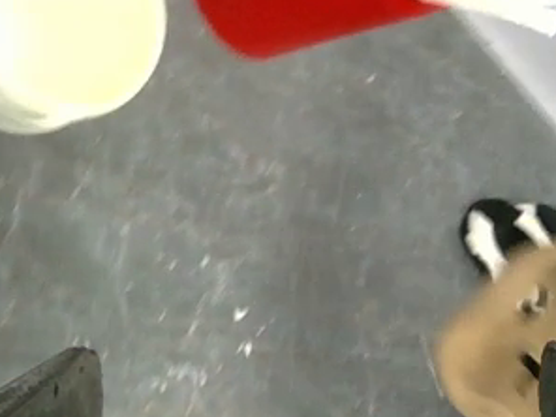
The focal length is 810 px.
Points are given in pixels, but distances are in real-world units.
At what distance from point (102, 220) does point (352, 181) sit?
228mm

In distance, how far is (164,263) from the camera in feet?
1.665

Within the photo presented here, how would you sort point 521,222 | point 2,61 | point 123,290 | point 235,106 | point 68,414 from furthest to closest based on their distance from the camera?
1. point 521,222
2. point 235,106
3. point 123,290
4. point 2,61
5. point 68,414

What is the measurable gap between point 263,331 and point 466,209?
27.9 centimetres

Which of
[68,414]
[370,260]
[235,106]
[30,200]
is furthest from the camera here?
[370,260]

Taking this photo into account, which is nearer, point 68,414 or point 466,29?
point 68,414

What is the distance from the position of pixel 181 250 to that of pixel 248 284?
61mm

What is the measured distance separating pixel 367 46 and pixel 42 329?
0.353 metres

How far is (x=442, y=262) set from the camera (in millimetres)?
720

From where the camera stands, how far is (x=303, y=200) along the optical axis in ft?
1.960

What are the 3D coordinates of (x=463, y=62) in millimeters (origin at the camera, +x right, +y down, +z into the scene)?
(175, -136, 763)

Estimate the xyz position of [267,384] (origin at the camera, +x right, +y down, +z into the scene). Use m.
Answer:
(-0.006, 0.122, 0.561)

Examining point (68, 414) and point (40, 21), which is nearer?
point (68, 414)

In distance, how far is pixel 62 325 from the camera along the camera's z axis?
0.456 meters

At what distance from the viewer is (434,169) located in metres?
0.718

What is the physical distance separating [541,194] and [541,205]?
7.6 cm

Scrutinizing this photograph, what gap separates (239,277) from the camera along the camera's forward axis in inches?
21.68

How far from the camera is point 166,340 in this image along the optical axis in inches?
19.82

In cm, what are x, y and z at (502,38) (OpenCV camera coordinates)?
(22.4, -16.8, 80.6)

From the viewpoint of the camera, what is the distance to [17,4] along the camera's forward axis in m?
0.297

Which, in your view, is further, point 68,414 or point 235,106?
point 235,106

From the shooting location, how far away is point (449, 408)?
0.717 meters

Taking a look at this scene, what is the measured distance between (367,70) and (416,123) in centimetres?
7.5
